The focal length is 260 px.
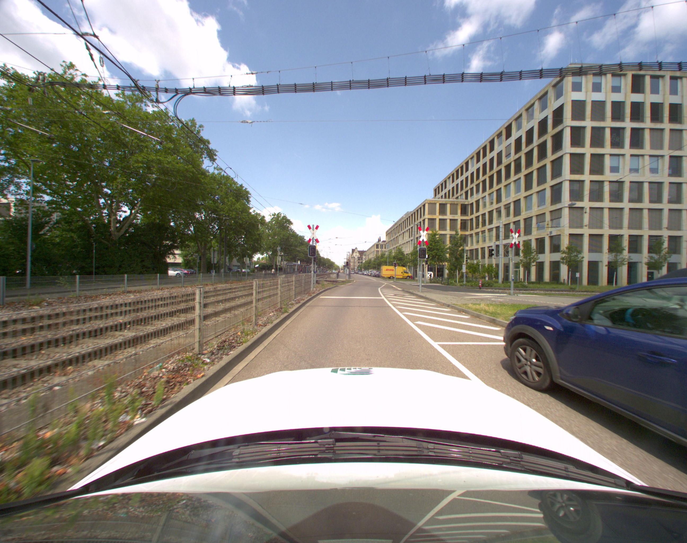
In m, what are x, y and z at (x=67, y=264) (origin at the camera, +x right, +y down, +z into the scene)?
(-22.61, -0.44, 20.73)

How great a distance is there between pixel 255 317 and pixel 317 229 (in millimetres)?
11810

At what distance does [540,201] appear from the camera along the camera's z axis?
41027 millimetres

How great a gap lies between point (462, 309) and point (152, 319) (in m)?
9.32

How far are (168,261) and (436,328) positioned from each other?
1390 inches

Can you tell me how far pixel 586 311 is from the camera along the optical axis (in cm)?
273

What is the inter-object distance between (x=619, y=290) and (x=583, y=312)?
382 mm

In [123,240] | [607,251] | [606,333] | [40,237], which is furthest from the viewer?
[607,251]

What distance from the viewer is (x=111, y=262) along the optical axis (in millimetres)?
24147

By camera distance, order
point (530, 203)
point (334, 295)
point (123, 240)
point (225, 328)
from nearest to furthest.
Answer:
point (225, 328)
point (334, 295)
point (123, 240)
point (530, 203)

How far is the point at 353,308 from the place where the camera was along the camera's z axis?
10197 millimetres

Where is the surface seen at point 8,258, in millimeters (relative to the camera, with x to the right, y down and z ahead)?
(-22246, -776, 16839)

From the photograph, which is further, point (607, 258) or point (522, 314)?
point (607, 258)

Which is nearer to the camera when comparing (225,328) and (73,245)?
(225,328)

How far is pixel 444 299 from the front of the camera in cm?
1228

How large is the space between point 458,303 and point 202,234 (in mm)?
35043

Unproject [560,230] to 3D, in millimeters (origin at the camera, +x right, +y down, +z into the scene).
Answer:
(30143, -5550, 36484)

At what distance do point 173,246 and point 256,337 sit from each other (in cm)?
3399

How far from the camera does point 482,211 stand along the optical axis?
57.0 metres

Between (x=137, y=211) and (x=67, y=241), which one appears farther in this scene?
(x=137, y=211)

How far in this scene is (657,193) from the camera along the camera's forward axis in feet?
118

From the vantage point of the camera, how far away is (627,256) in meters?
35.7

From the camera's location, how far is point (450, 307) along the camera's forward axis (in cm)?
1028
